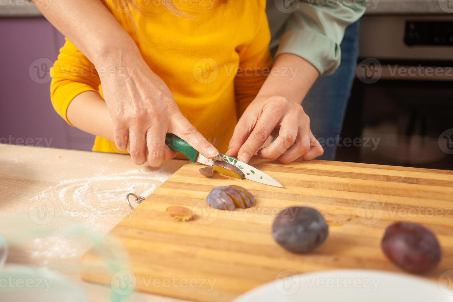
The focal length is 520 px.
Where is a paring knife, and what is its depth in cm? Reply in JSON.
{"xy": [221, 157], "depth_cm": 65.9}
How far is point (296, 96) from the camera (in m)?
0.797
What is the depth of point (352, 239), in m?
0.520
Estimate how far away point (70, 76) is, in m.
0.747
